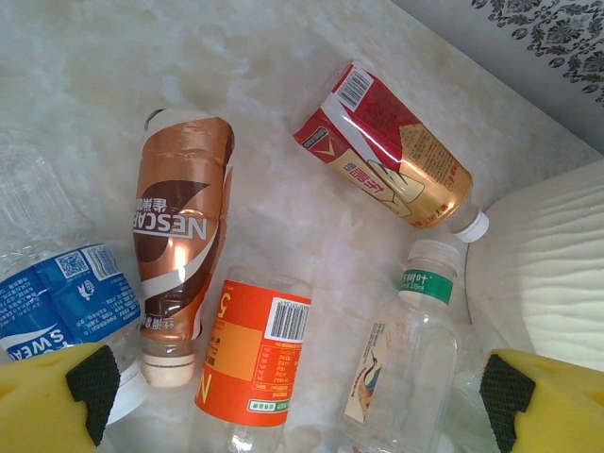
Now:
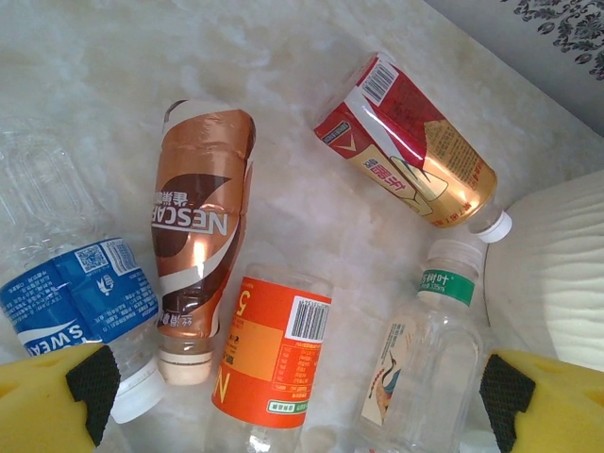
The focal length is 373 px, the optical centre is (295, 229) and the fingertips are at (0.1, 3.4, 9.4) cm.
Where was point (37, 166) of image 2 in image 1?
[18, 176]
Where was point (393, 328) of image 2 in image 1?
[374, 328]
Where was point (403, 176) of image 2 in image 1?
[381, 179]
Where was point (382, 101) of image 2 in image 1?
[358, 107]
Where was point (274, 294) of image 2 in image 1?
[253, 296]
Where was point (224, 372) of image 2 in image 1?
[206, 373]
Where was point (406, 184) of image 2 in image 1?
[384, 187]
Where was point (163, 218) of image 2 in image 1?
[144, 224]
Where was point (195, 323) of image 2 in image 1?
[177, 325]
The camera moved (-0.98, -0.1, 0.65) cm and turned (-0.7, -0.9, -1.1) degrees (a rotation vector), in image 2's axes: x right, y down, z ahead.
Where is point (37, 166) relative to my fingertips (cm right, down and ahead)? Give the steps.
Same point in image 1: (18, 176)
Lens distortion: small
With the camera's turn undone = (18, 176) rotated by (0.7, 0.9, 1.1) degrees = (28, 167)
Shift in x = 28 - 37 = -9 px, too small to triangulate
Depth by eye ≈ 17.9 cm
Right of the camera ≈ -12.6 cm
Down from the camera ≈ -3.1 cm
From the fingertips = (right, down, depth) - fingertips = (-12.6, -3.1, 17.9) - (0.1, 3.4, 9.4) = (-12.7, -6.5, 8.5) cm
Between the fingers? no
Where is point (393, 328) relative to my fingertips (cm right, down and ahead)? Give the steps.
Same point in image 1: (374, 328)
Lens distortion: small
With the camera's turn undone = (374, 328) rotated by (0.7, 0.9, 1.1) degrees = (378, 325)
Shift in x = 378 - 393 = -15 px
Pixels from centre = 378 - 295 = 83 px
Depth = (focal length · move right - pixels from centre · move ahead) / shift = (373 · (-0.98) - 83 · 0.65) / (-15) = (-365.54 - 53.95) / (-15) = -419.49 / (-15) = 28.0 cm
Right of the camera = (x - centre x) · depth / focal length = (393 - 295) · 28.0 / 373 = 7.4 cm
Down from the camera = (y - centre y) · depth / focal length = (328 - 229) · 28.0 / 373 = 7.4 cm
From the fingertips = (right, down, depth) - fingertips = (7.4, 7.4, 28.0) - (0.1, 3.4, 9.4) = (7.3, 4.0, 18.6) cm
Between the fingers? no
